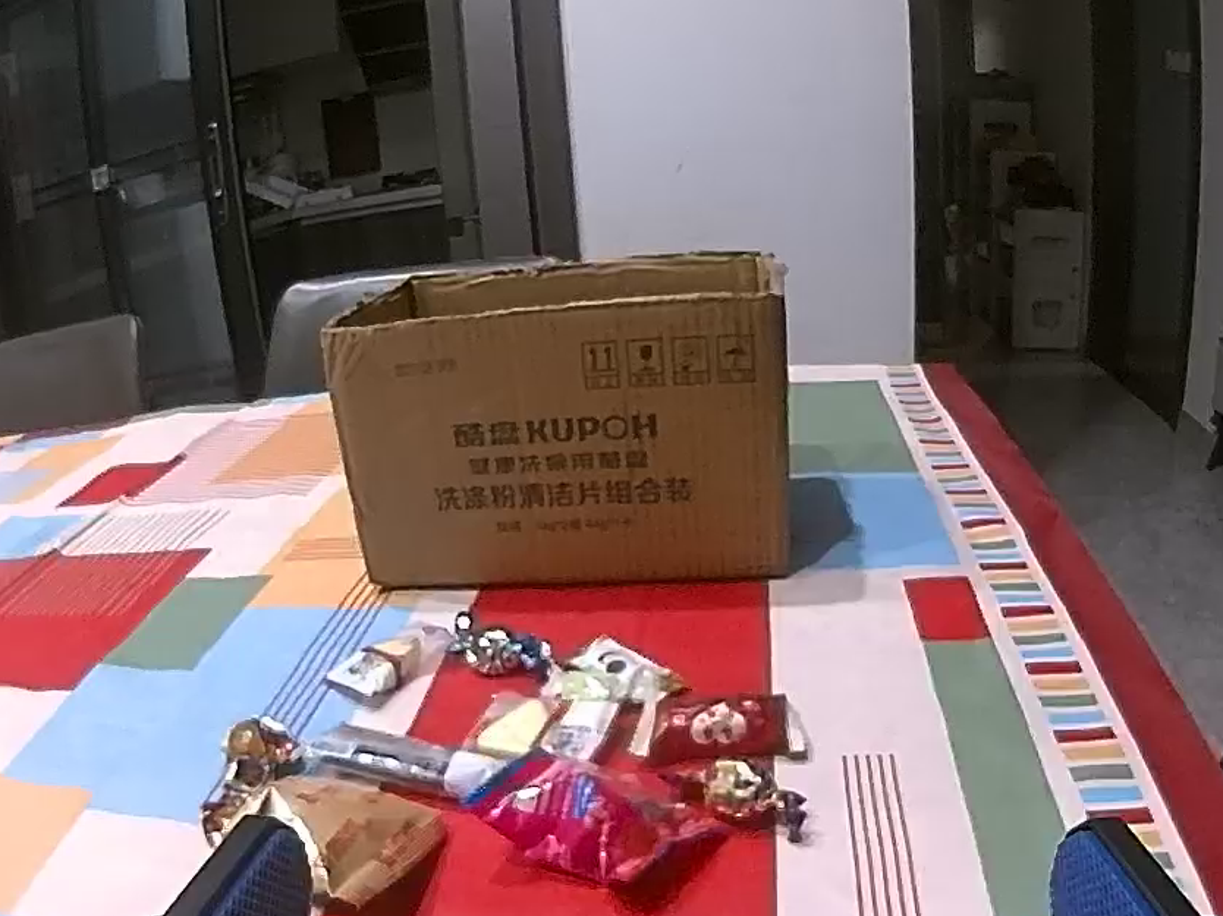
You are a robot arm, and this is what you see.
Depth reading at the cardboard box? approx. 441 mm
What would you say the width of the cardboard box is? approx. 232 mm
Along the viewing direction, how far away is the red snack packet at (581, 822)? approx. 294 mm
